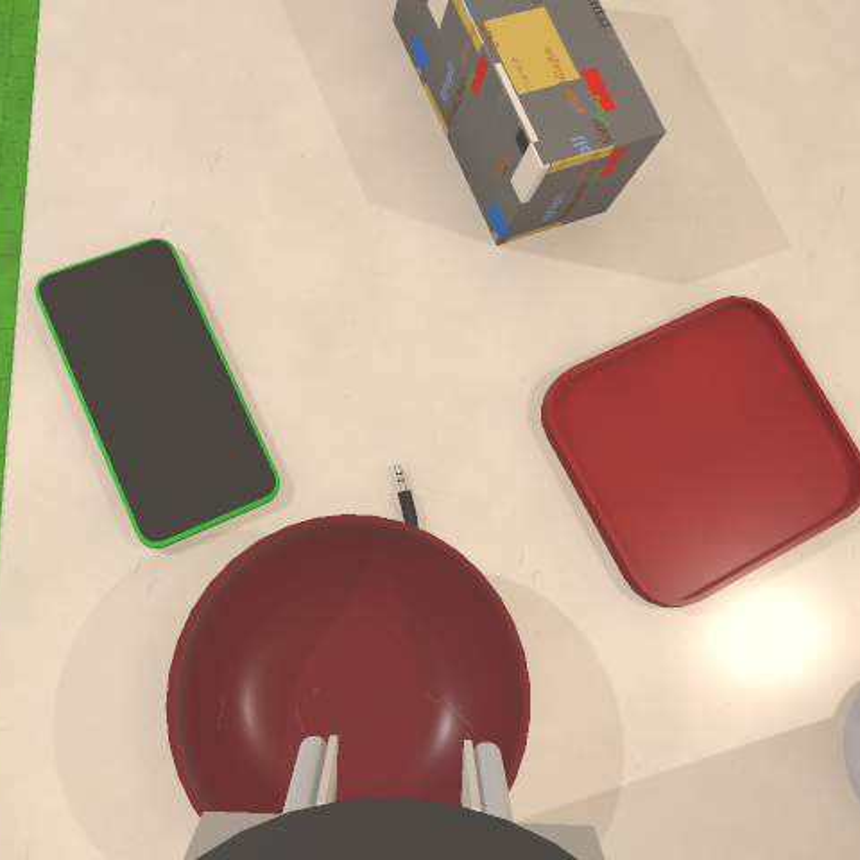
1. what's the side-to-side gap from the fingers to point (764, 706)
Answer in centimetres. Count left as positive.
-18
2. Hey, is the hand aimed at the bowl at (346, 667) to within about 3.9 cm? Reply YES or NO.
NO
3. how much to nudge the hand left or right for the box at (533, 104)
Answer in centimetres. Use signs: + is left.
-6
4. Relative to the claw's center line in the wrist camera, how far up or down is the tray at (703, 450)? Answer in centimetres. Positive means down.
-1
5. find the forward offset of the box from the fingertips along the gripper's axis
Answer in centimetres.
31
